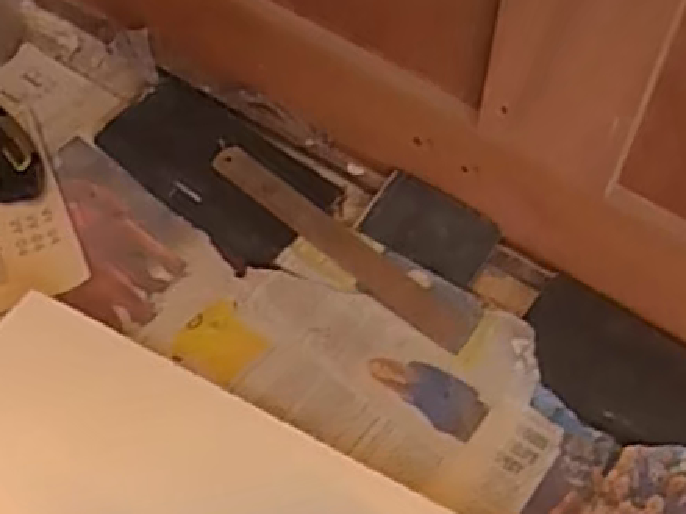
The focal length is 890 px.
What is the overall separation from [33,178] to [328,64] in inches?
9.56

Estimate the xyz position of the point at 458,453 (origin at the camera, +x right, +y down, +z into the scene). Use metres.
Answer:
(0.076, 0.129, 0.582)

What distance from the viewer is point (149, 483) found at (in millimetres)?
565

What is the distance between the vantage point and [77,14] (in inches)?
32.17

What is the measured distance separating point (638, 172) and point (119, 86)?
43.9 centimetres

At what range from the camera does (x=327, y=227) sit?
674 millimetres

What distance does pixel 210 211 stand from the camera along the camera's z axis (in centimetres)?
68.6

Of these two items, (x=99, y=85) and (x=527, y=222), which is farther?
(x=99, y=85)

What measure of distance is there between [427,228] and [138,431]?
0.25 meters

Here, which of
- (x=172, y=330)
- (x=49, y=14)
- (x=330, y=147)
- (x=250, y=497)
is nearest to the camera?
(x=250, y=497)

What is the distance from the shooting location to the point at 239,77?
0.74m

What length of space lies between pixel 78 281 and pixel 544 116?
13.70 inches

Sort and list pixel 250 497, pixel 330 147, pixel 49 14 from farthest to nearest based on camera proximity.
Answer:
1. pixel 49 14
2. pixel 330 147
3. pixel 250 497

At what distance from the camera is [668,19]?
1.530ft

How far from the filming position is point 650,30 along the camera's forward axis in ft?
1.57

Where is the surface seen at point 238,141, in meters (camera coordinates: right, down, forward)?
(-0.083, -0.092, 0.721)

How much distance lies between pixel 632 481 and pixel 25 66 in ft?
1.94

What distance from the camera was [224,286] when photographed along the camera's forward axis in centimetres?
64.3

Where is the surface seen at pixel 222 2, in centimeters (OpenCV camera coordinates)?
(-9.4, -20.1, 71.1)

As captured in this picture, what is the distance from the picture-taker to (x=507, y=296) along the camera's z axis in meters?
0.65

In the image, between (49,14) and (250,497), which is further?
(49,14)

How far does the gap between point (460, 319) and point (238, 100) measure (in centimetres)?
26.6

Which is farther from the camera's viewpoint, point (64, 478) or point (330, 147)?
point (330, 147)
